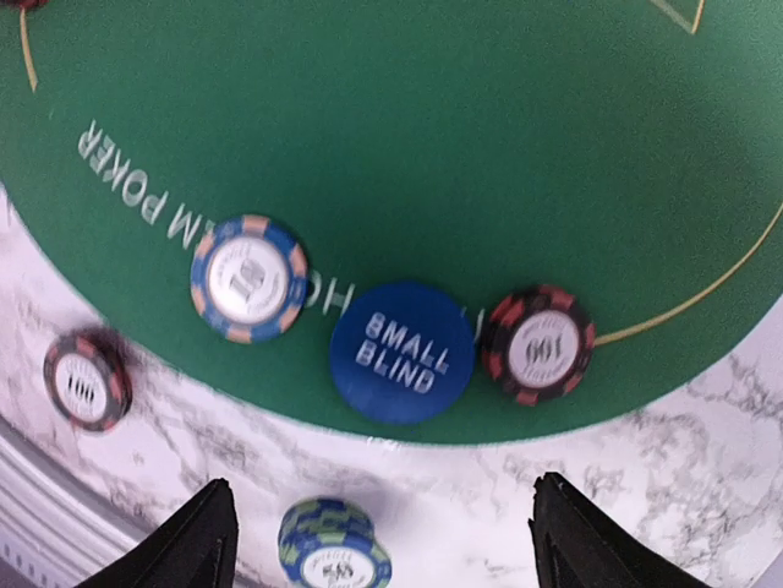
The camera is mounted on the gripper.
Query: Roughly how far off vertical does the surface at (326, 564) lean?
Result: About 88 deg
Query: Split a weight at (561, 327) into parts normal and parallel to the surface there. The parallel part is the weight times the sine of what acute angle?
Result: About 2 deg
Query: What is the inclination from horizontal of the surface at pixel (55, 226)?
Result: About 1 deg
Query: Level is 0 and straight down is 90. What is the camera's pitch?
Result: About 78 deg
